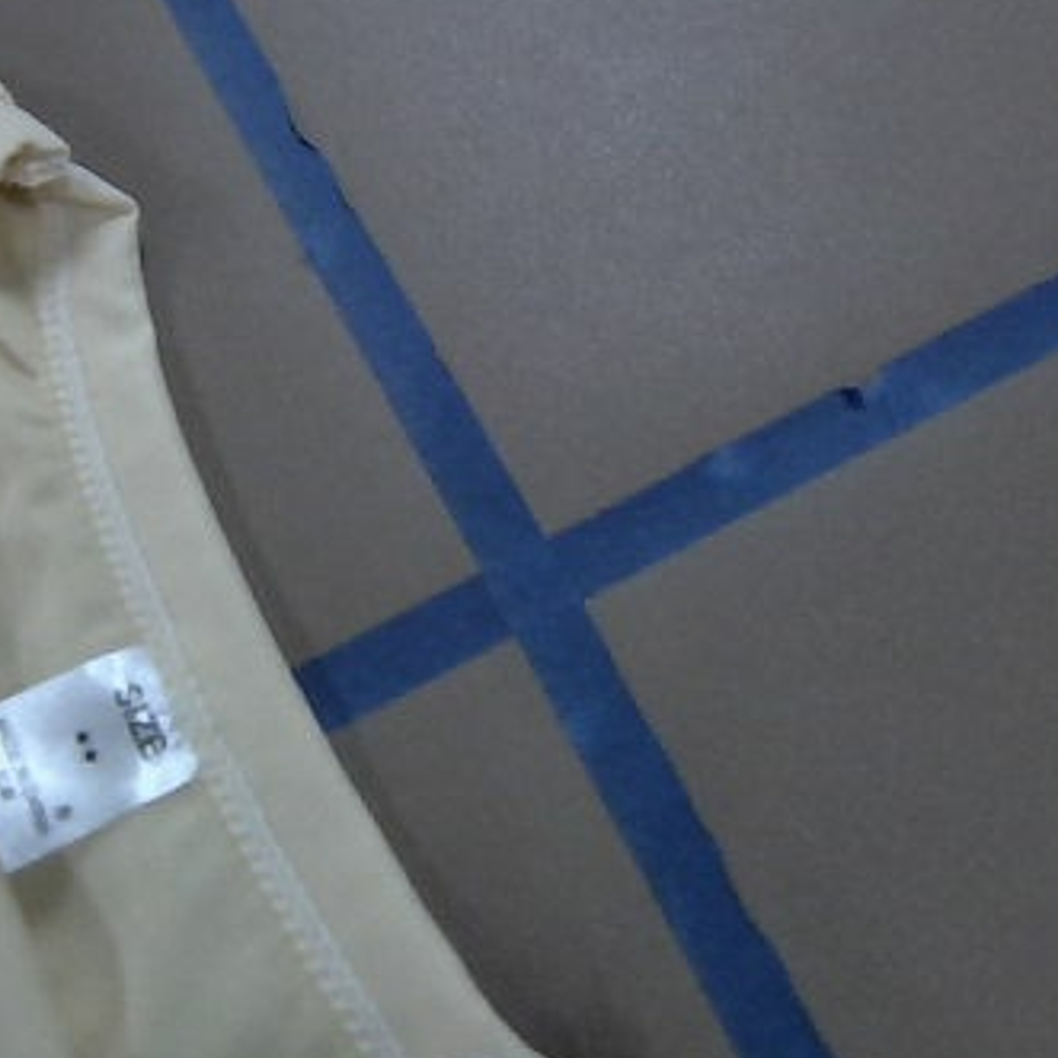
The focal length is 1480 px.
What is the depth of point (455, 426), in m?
0.209
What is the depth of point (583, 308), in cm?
21.5
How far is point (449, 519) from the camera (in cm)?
20.3
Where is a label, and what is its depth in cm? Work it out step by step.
Pixel: (75, 752)
Edge pixels: (41, 685), (104, 825)
Size in pixels = √((104 − 41)² + (825 − 685)²) = 154 px
True size ≈ 2.0 cm
Distance = focal length × true size / size in pixels = 1480 × 2.0 / 154 = 19.2 cm
